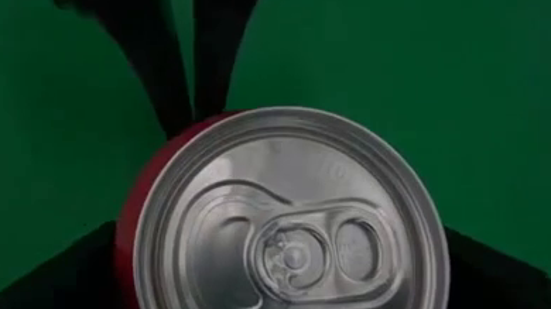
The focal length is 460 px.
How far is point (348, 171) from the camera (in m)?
0.081
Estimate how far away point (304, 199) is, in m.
0.079
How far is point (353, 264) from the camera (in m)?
0.077
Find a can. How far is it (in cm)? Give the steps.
Pixel: (283, 270)
Edge pixels: (116, 262), (446, 257)
Size in the image = √((446 - 116)² + (262 - 257)²) = 330 px
Physical size ≈ 5.6 cm
Depth = focal length · physical size / size in the image = 460 · 5.6 / 330 = 7.8 cm
